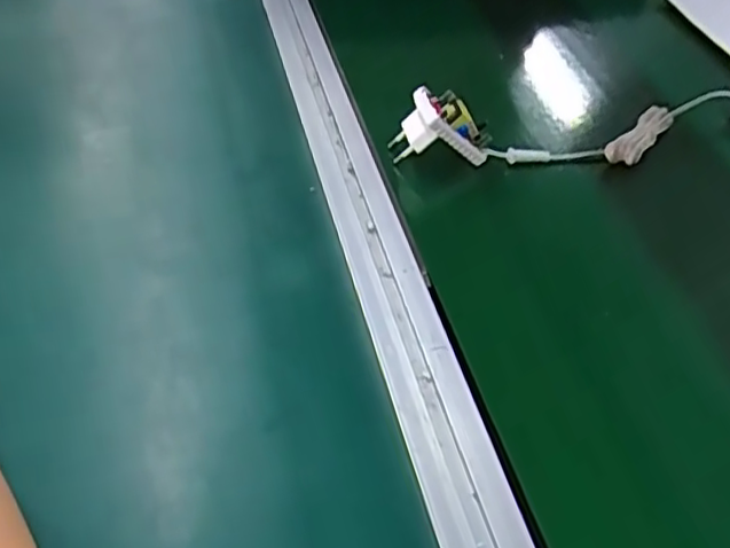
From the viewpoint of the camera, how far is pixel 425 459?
1.123ft

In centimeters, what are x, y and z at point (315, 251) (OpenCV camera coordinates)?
(-2.9, -1.3, 42.9)

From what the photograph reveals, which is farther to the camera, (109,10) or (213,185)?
(109,10)

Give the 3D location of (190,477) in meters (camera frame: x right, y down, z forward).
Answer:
(-0.079, 0.093, 0.333)

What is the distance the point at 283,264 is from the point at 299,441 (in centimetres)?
11.3

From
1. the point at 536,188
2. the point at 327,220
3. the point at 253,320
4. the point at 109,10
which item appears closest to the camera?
the point at 253,320

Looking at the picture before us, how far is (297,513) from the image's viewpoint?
0.336m

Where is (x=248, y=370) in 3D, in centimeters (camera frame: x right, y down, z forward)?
(-5.9, 4.9, 37.2)

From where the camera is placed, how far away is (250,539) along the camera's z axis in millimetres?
329

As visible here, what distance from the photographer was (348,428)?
35.9 cm

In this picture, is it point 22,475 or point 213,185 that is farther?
point 213,185

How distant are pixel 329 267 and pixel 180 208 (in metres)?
0.112

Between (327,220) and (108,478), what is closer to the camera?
(108,478)

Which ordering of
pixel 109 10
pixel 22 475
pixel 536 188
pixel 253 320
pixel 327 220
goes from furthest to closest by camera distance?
1. pixel 109 10
2. pixel 536 188
3. pixel 327 220
4. pixel 253 320
5. pixel 22 475

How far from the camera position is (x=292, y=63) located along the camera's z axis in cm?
58.3

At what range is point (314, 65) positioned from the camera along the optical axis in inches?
23.96

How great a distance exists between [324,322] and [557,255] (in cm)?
20.9

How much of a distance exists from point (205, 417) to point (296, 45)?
0.370 meters

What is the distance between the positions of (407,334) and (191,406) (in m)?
0.121

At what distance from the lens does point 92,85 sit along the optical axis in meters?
0.560

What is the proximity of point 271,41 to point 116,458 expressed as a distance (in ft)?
1.232

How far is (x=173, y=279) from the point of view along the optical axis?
0.412 meters

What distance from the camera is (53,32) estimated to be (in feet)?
1.924
